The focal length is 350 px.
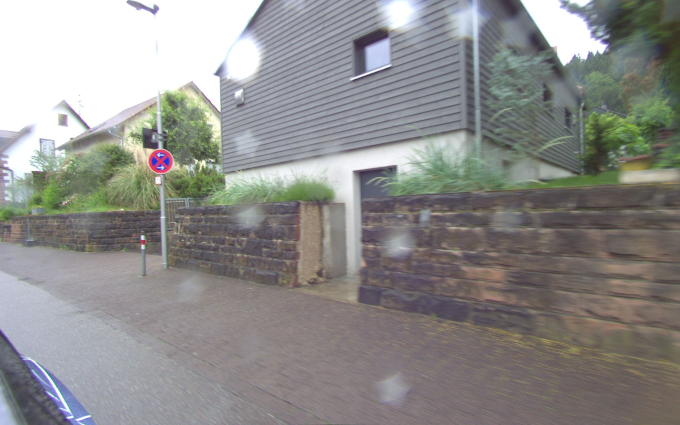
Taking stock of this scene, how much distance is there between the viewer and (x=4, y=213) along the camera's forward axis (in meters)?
25.4

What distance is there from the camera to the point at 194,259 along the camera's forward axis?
807 centimetres

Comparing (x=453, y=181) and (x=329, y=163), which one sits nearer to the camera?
(x=453, y=181)

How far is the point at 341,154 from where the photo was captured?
7031 millimetres

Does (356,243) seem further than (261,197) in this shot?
No

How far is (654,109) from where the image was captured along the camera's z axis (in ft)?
45.3

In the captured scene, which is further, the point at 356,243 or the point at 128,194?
the point at 128,194

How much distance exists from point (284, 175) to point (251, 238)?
1959 millimetres

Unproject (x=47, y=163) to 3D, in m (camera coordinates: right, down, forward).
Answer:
(-24.01, -3.92, 29.50)

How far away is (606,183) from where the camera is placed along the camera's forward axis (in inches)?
188

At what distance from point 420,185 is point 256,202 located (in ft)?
11.6

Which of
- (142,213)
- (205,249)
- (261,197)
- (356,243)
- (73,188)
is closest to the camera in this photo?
(356,243)

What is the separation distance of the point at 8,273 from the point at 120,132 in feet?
48.9

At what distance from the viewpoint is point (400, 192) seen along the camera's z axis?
5491mm

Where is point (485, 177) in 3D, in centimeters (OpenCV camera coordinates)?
(194, -42, 455)

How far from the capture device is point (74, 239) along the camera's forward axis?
13.9 meters

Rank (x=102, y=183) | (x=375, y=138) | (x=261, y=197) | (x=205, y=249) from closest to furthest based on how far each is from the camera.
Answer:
(x=375, y=138) < (x=261, y=197) < (x=205, y=249) < (x=102, y=183)

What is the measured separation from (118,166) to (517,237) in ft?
55.6

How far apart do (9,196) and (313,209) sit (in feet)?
116

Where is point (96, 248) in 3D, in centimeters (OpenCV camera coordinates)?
(-882, 133, 1307)

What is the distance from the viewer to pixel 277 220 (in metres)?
6.17

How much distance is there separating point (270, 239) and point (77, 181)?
1613cm

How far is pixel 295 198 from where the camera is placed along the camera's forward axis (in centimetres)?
657
